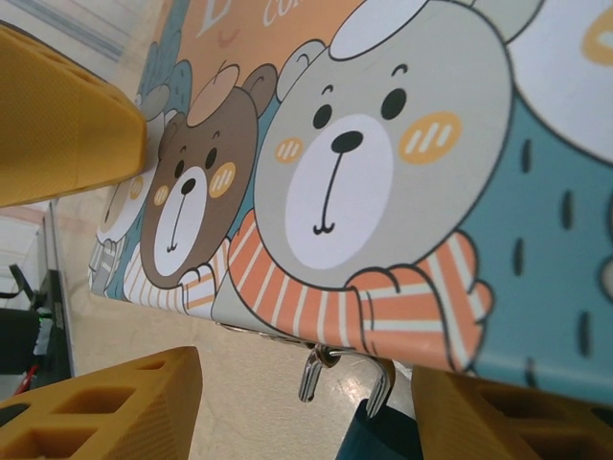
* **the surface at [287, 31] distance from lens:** 3 inches
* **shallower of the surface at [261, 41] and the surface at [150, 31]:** the surface at [261, 41]
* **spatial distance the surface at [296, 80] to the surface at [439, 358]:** 2 inches
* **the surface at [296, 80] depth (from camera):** 3 inches
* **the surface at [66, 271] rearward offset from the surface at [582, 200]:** 16 inches
